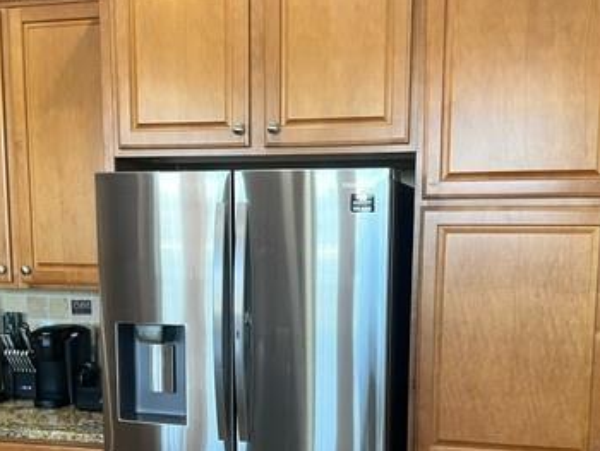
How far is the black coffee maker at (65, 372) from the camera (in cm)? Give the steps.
Edge pixels: (65, 324), (65, 407)
True size ≈ 30.3 cm
Apparent size = 407 - 324 = 83 px
Focal length ≈ 860 px
Distance = focal length * true size / apparent size = 860 * 30.3 / 83 = 314.0 cm
